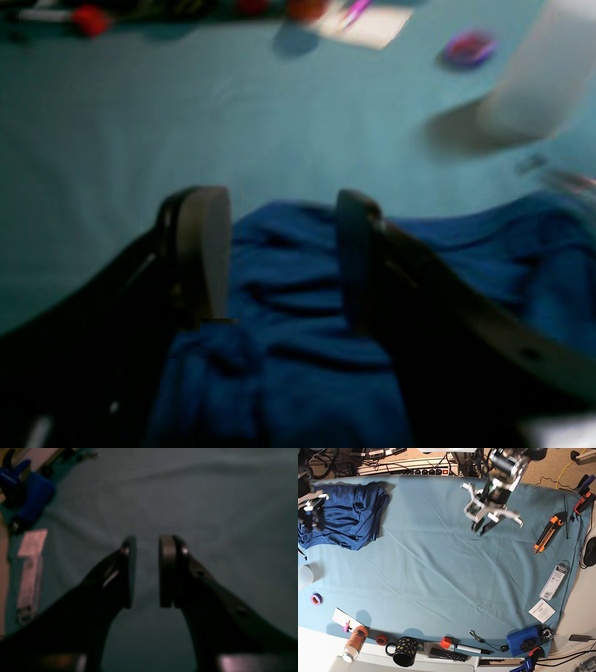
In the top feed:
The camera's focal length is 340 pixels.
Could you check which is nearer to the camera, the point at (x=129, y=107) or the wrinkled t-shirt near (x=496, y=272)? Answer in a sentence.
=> In the comparison between the point at (x=129, y=107) and the wrinkled t-shirt near (x=496, y=272), the closer to the camera is the wrinkled t-shirt near (x=496, y=272).
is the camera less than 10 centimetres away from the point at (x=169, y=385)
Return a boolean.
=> False
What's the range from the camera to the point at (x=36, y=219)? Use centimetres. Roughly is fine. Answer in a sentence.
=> The camera sees the point at (x=36, y=219) at a depth of 36 centimetres.
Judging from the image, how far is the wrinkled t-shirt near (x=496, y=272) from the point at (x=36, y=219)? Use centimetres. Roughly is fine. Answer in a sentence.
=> The wrinkled t-shirt near (x=496, y=272) and the point at (x=36, y=219) are 46 centimetres apart.
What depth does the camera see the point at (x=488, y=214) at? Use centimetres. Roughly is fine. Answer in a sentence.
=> Seen from the camera, the point at (x=488, y=214) lies at a depth of 34 centimetres.
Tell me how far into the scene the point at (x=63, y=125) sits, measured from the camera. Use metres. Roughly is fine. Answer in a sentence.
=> The point at (x=63, y=125) lies at roughly 0.43 metres from the camera.
